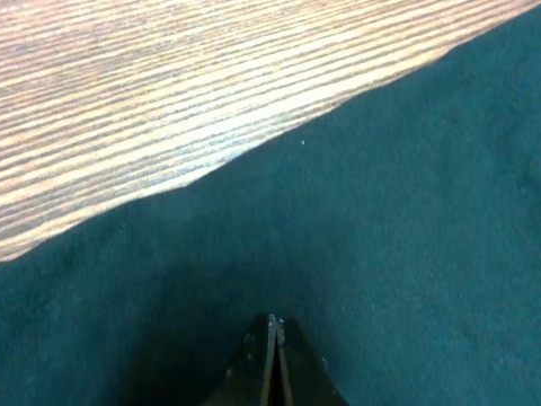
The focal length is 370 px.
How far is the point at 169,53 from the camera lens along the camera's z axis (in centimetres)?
13.6

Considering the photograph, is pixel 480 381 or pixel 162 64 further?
pixel 162 64

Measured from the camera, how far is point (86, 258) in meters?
0.106

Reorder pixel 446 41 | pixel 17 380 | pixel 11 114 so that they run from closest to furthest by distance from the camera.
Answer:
pixel 17 380
pixel 11 114
pixel 446 41

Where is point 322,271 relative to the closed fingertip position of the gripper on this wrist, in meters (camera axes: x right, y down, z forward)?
(0.015, -0.013, 0.015)

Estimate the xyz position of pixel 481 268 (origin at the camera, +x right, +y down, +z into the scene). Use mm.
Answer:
(67, 21, 114)

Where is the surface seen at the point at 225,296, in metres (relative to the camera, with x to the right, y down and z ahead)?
(-0.013, 0.027, 0.106)

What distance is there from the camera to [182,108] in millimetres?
127

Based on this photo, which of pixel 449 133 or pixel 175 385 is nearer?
pixel 175 385

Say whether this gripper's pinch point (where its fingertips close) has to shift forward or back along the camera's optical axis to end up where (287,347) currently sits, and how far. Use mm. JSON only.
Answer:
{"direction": "back", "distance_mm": 22}

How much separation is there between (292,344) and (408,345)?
0.049 meters

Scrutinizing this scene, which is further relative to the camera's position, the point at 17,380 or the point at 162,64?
the point at 162,64

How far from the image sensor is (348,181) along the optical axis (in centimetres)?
12.1

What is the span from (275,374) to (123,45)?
0.125 m

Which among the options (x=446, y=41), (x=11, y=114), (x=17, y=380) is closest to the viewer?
(x=17, y=380)

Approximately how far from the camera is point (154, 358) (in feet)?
0.327

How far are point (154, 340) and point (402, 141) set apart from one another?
0.334ft

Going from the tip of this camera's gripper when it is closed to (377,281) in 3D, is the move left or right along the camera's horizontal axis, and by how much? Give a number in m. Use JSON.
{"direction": "right", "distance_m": 0.031}

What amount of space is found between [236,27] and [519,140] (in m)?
0.114

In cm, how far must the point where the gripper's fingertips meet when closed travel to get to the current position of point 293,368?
3.1

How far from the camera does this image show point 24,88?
0.415 feet

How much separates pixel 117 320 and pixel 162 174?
0.045 m

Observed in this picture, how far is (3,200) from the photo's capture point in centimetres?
11.1

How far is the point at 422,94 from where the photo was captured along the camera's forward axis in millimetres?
136

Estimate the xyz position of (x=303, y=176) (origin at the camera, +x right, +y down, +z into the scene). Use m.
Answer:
(0.011, -0.009, 0.120)

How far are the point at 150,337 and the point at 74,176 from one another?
0.181 feet

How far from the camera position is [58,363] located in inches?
3.81
